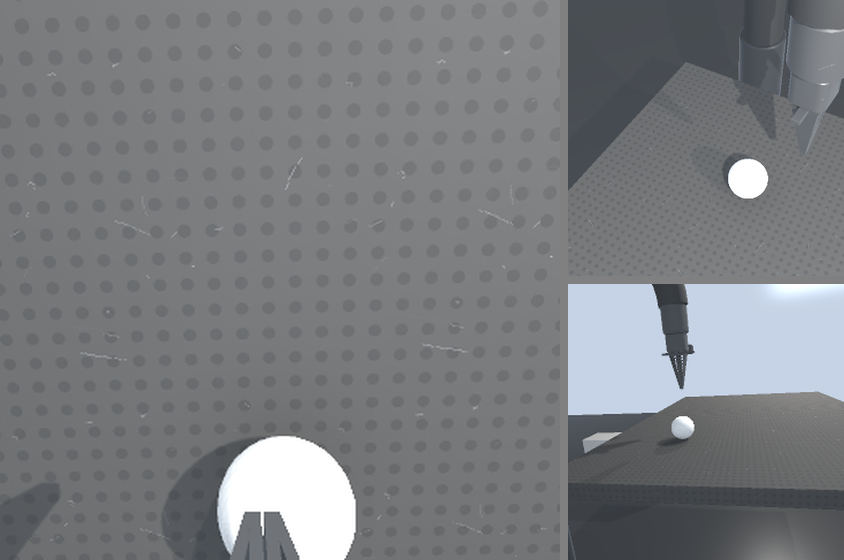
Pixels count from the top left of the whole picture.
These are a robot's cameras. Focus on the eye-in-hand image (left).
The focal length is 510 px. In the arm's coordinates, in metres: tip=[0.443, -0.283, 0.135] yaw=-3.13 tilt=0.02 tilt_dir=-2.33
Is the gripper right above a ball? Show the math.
Ball: pixel (294, 493)
Spot straight below the gripper: (248, 328)
Error right in the image ≈ 0.016 m
Error up in the image ≈ -0.047 m
Image right, in the arm's axes = (cos(yaw), sin(yaw)) = (cos(-3.13), sin(-3.13)) = (-1.000, -0.012)
Image up, in the arm's axes = (-sin(yaw), cos(yaw)) = (0.012, -1.000)
Move = error right * image right + error up * image up = 0.016 * (-1.000, -0.012) + (-0.047) * (0.012, -1.000) = (-0.017, 0.047) m
Target = tip + move = (0.443, -0.283) + (-0.017, 0.047) = (0.426, -0.236) m
Distance to move = sqrt((-0.017)^2 + 0.047^2) = 0.050 m
Lined up (within 0.02 m)? 0.050 >= 0.02, so no
